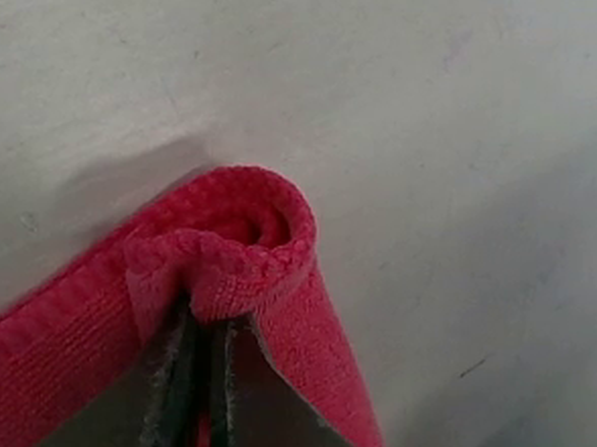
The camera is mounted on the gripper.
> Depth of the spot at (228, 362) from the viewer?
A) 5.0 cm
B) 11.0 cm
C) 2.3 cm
B
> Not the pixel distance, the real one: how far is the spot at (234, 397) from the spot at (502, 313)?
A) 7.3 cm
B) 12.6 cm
B
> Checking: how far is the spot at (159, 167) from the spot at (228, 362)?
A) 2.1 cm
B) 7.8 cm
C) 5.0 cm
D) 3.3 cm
C
